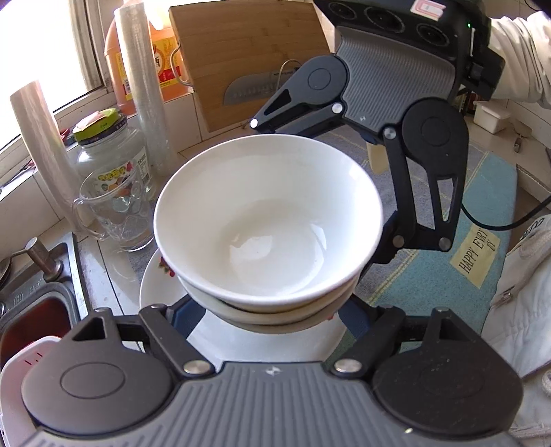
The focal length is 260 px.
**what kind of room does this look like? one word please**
kitchen

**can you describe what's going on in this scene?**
a black gripper is holding a stack of white bowls above a white plate on a counter. there's a glass jar, a glass mug and a sink on the left, with a wooden board leaning at the back. another black robotic-looking device reaches in from the upper right.

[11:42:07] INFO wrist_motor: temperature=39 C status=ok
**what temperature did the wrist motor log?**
the wrist motor logged 39 c.

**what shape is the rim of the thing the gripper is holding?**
its rim is round.

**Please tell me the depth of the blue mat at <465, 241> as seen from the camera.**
About 275 millimeters

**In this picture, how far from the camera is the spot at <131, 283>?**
About 261 millimeters

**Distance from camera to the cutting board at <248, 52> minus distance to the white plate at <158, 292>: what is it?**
About 177 millimeters

